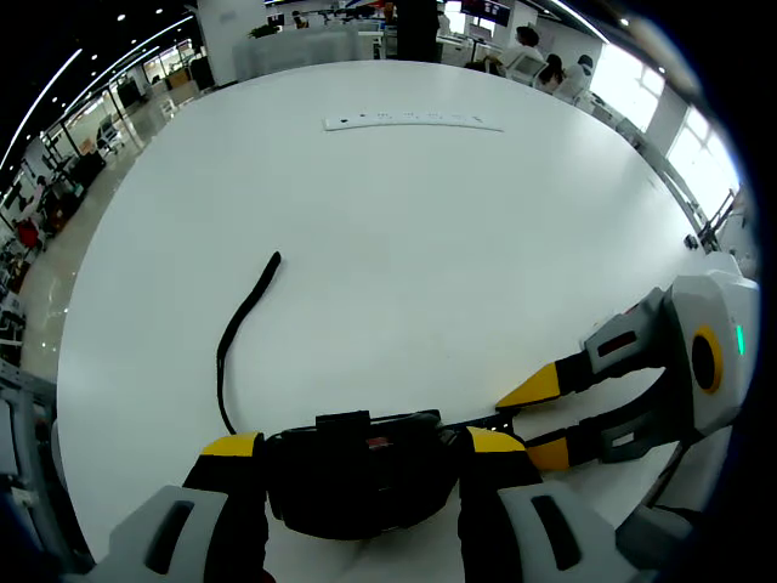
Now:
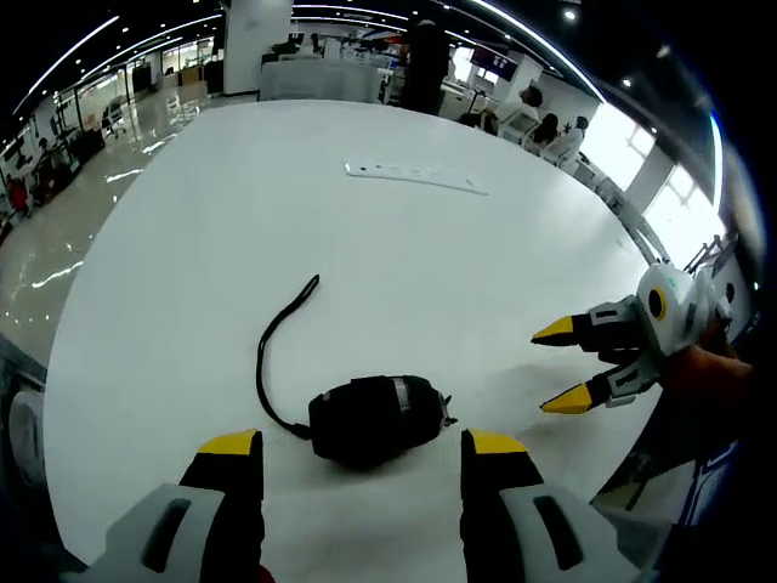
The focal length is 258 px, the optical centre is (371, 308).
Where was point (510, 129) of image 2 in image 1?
[517, 73]
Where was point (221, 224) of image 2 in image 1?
[188, 215]
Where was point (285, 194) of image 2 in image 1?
[255, 167]
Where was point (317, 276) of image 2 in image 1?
[277, 253]
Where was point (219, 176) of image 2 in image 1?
[190, 166]
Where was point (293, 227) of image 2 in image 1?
[260, 201]
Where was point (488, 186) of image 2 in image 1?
[499, 123]
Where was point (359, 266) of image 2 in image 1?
[338, 231]
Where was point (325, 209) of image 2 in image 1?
[299, 172]
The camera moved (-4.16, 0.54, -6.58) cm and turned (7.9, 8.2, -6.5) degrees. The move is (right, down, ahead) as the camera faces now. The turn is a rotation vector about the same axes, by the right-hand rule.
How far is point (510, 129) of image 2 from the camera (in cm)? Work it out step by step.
Match in image 1: (517, 73)
Lens distortion: too large to triangulate
Depth ≈ 213.0 cm
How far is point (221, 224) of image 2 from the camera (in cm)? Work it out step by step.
Match in image 1: (188, 215)
Lens distortion: too large to triangulate
Depth ≈ 28.4 cm
